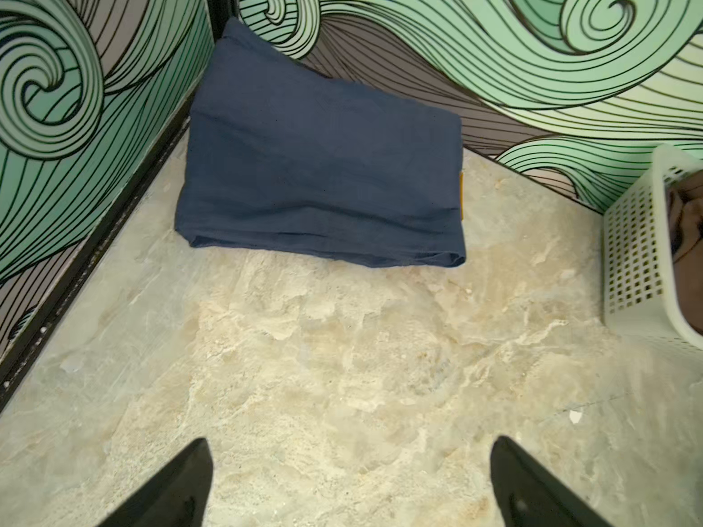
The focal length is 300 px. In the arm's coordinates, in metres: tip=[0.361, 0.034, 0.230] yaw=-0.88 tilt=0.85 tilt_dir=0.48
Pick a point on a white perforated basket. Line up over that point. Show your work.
White perforated basket: at (641, 303)
Going straight down, the gripper lands at: (300, 409)
Offset right in the image ≈ 0.388 m
Offset up in the image ≈ 0.106 m
Image right, in the arm's axes = (cos(yaw), sin(yaw)) = (cos(-0.88), sin(-0.88)) = (0.637, -0.771)
Image up, in the arm's axes = (-sin(yaw), cos(yaw)) = (0.771, 0.637)
Move = offset right * image right + offset up * image up = 0.388 * (0.637, -0.771) + 0.106 * (0.771, 0.637) = (0.329, -0.232) m
Goal = tip + move = (0.361, 0.034) + (0.329, -0.232) = (0.690, -0.198) m
Distance to move = sqrt(0.329^2 + (-0.232)^2) = 0.403 m
Lined up before moving (within 0.02 m)? 0.403 >= 0.02, so no
